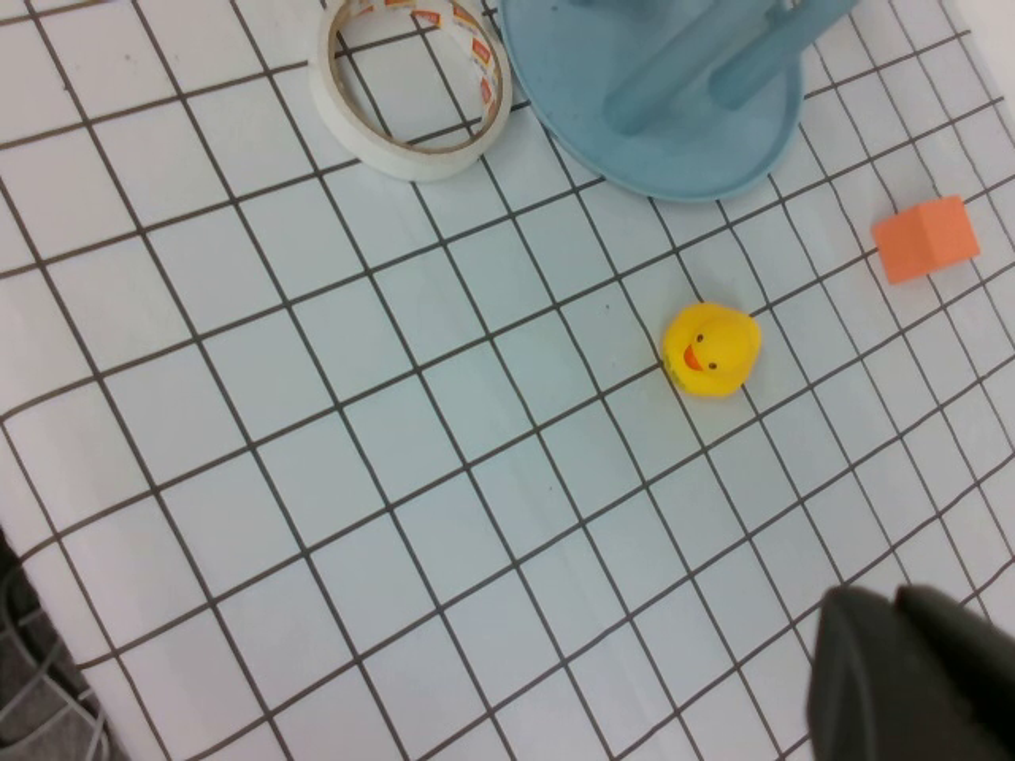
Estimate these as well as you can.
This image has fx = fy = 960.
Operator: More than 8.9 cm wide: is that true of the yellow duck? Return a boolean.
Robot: false
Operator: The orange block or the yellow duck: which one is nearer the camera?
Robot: the yellow duck
